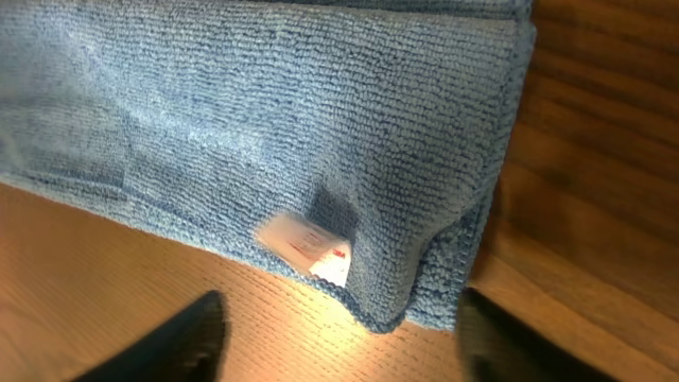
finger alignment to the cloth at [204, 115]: 2.0 inches left and 1.7 inches up
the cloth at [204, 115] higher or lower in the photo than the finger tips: higher
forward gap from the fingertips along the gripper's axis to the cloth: 2.2 inches
